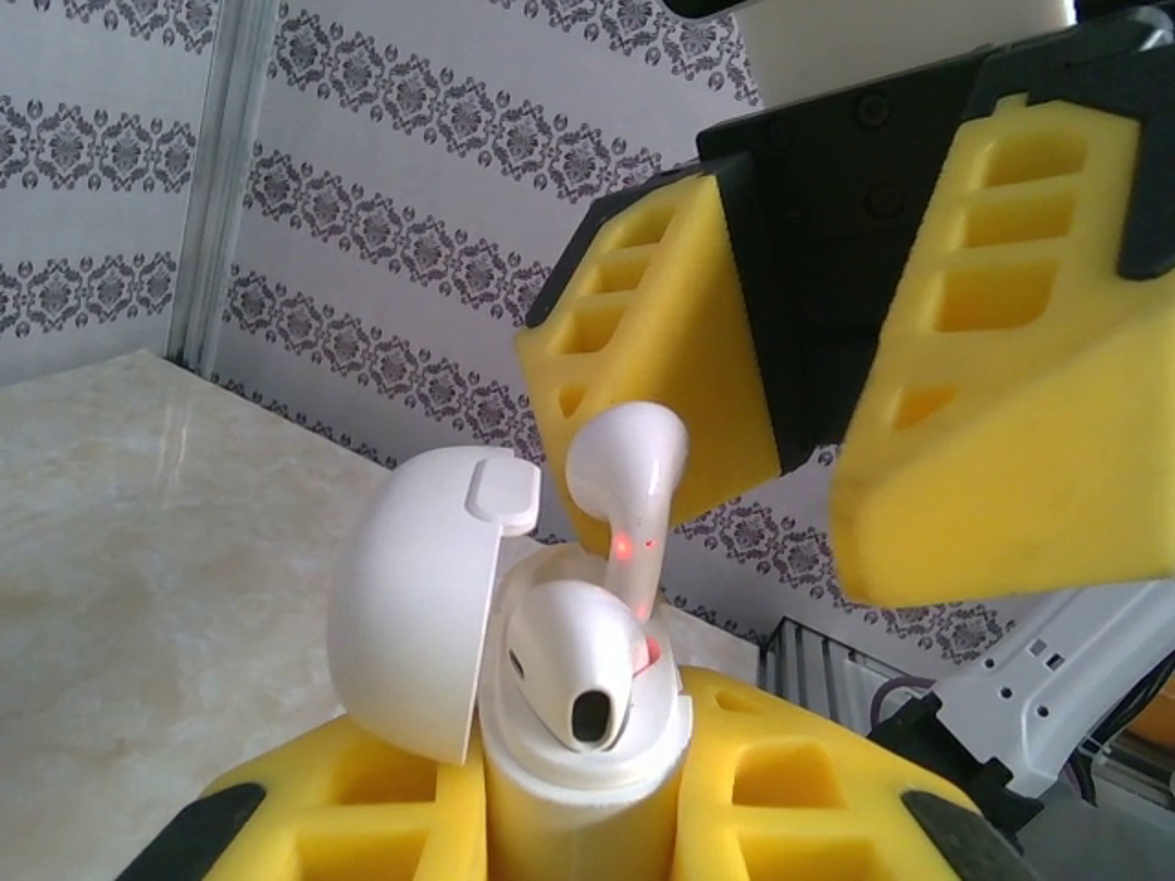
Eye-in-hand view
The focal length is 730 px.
### how long the lid located at (414,579) is?
3.1 centimeters

### Please report the distance between the lens and the lid located at (414,579).
6.2 centimeters

